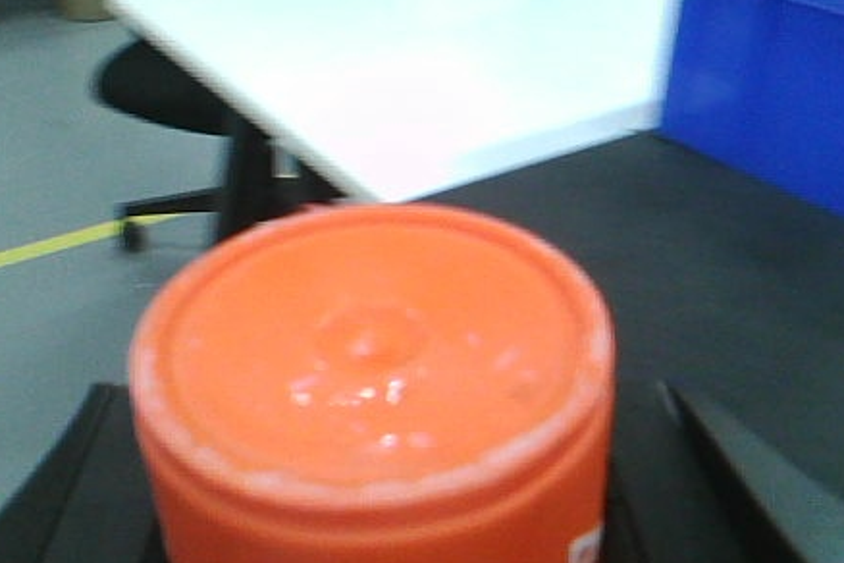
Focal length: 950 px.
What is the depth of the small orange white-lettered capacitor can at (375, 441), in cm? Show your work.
Real size ≈ 4.5 cm
Endpoints: (137, 441), (611, 441)
Apparent size = 611 - 137 = 474 px
Depth = focal length * real size / apparent size = 950 * 4.5 / 474 = 9.0 cm
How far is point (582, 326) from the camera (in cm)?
8.9
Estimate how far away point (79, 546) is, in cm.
8.7
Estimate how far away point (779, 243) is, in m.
0.708
